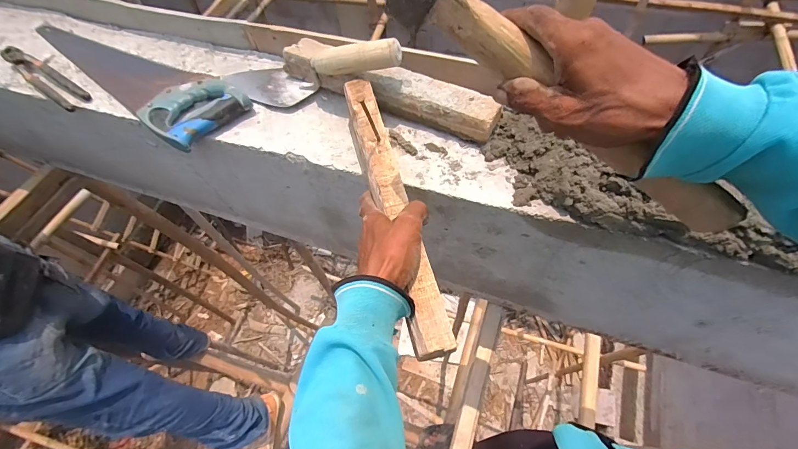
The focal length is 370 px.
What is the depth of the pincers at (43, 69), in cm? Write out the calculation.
Edge pixels: (7, 46), (75, 109)
Physical size ≈ 15.4 cm
Apparent size = √((75 - 7)² + (109 - 46)²) = 93 px
Depth = focal length · physical size / apparent size = 370 · 15.4 / 93 = 61.3 cm
